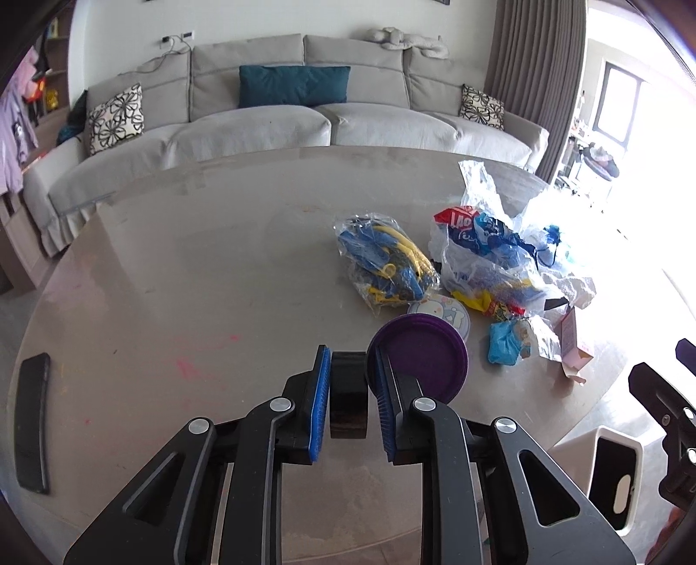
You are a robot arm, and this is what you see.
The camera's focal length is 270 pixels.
- Work out which of the point at (328,467) and the point at (279,337) is closer to the camera.
- the point at (328,467)
- From the camera, how far is the point at (317,266)?
- 26.8 centimetres
- Let me check the distance from the point at (317,266) to the point at (532,188).
- 65.4 centimetres
- distance the point at (160,166) and the point at (278,185)
- 86.3 centimetres
